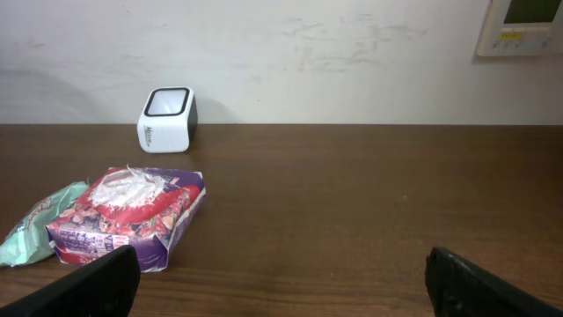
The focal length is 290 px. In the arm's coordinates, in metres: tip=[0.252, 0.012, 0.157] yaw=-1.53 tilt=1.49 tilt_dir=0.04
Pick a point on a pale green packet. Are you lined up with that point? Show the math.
Pale green packet: pixel (40, 233)
Spot straight below the gripper: below the image
Offset right in the image ≈ -0.245 m
Offset up in the image ≈ 0.144 m
Image right, in the arm's axes = (cos(yaw), sin(yaw)) = (cos(-1.53), sin(-1.53)) = (0.041, -0.999)
Image up, in the arm's axes = (-sin(yaw), cos(yaw)) = (0.999, 0.041)
Move = offset right · image right + offset up · image up = -0.245 · (0.041, -0.999) + 0.144 · (0.999, 0.041) = (0.134, 0.251) m
New position = tip + move = (0.252, 0.012) + (0.134, 0.251) = (0.386, 0.263) m
Distance to move = √(0.134² + 0.251²) = 0.285 m
Lined up (within 0.02 m)? 0.285 ≥ 0.02, so no
